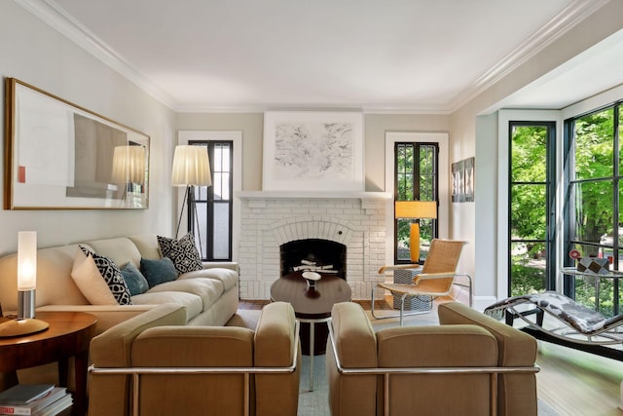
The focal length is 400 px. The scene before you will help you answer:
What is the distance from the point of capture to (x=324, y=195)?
5.41 metres

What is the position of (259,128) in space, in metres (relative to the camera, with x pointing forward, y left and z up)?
(5.74, 0.75, 1.15)

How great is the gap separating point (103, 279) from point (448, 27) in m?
3.23

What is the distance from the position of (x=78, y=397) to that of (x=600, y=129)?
5.24 m

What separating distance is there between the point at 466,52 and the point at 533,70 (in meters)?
0.61

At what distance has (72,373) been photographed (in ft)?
7.53

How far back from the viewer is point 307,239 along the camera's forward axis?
5.63 m

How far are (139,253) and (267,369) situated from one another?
294 centimetres

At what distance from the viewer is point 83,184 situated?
3.39 meters

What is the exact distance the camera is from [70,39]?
10.7 ft

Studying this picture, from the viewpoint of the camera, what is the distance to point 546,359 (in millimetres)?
3285

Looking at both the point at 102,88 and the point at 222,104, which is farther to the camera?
the point at 222,104

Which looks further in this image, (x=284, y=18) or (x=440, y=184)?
(x=440, y=184)

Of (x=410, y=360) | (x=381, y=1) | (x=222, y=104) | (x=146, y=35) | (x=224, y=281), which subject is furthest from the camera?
(x=222, y=104)

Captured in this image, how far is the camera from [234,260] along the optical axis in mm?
5699

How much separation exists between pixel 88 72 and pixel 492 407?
389 cm

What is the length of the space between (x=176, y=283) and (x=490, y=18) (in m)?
3.38

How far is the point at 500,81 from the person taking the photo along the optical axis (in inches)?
167

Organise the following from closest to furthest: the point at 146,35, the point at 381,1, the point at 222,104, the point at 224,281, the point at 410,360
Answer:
the point at 410,360 < the point at 381,1 < the point at 146,35 < the point at 224,281 < the point at 222,104

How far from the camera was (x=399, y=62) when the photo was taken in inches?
158

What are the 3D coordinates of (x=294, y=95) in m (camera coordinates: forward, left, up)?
(5.20, 0.22, 1.47)

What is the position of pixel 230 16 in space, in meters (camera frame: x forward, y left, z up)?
(3.08, 0.63, 1.49)
